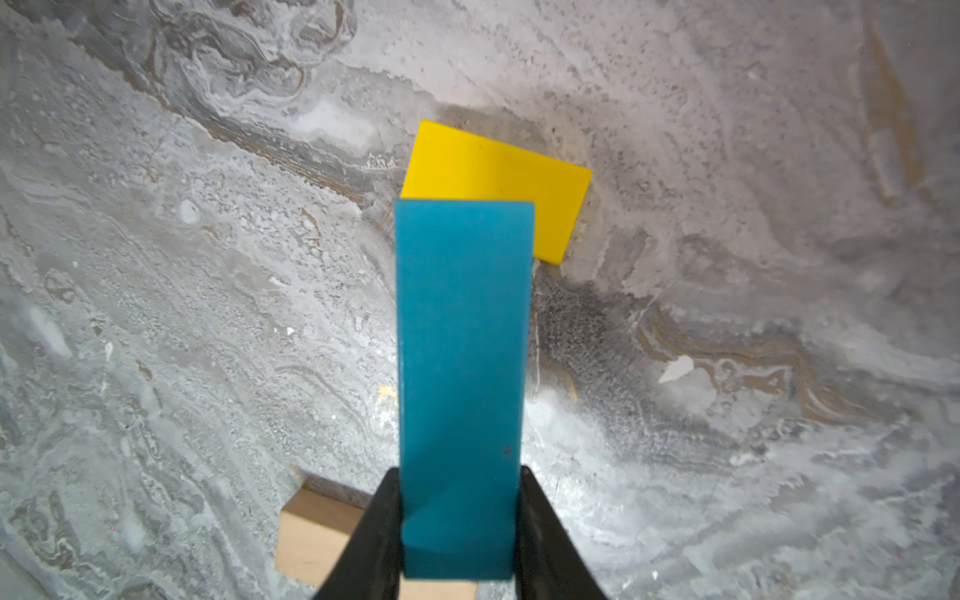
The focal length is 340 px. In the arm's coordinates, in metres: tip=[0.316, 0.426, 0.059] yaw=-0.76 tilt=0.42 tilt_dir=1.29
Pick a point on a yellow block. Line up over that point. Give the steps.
Yellow block: at (461, 165)
Going straight down, the gripper lands at: (462, 487)
Gap right in the image ~ -0.006 m
Gap up in the image ~ 0.089 m
Image right, in the arm's axes = (cos(yaw), sin(yaw)) = (cos(-0.76), sin(-0.76)) = (0.725, -0.689)
Image up, in the arm's axes = (-sin(yaw), cos(yaw)) = (0.689, 0.725)
Move = gap right * image right + gap up * image up = -0.006 * (0.725, -0.689) + 0.089 * (0.689, 0.725) = (0.057, 0.069) m
New position = tip + move = (0.316, 0.426) + (0.057, 0.069) = (0.373, 0.495) m
Distance to move = sqrt(0.057**2 + 0.069**2) = 0.089 m
Lined up before the move (within 0.02 m)? 0.089 >= 0.02, so no
